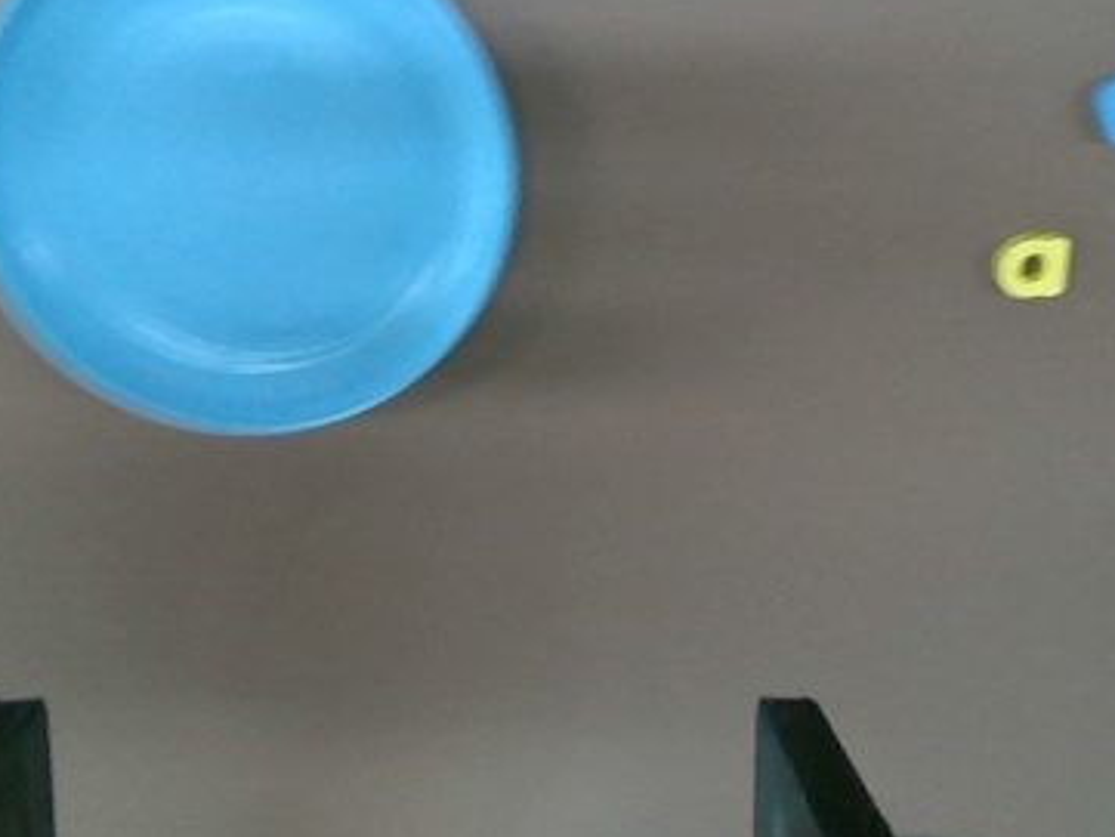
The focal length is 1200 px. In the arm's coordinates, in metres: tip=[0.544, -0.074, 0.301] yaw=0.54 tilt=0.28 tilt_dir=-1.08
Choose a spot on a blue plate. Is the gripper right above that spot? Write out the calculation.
Blue plate: pixel (236, 174)
Going straight down, the gripper lands at: (461, 160)
Offset right in the image ≈ -0.083 m
Offset up in the image ≈ -0.006 m
Image right, in the arm's axes = (cos(yaw), sin(yaw)) = (cos(0.54), sin(0.54)) = (0.858, 0.514)
Image up, in the arm's axes = (-sin(yaw), cos(yaw)) = (-0.514, 0.858)
Move = offset right · image right + offset up · image up = -0.083 · (0.858, 0.514) + (-0.006) · (-0.514, 0.858) = (-0.068, -0.048) m
Goal = tip + move = (0.544, -0.074) + (-0.068, -0.048) = (0.476, -0.122) m
Length of the move = √((-0.068)² + (-0.048)²) = 0.083 m
Lined up (within 0.02 m)? 0.083 ≥ 0.02, so no
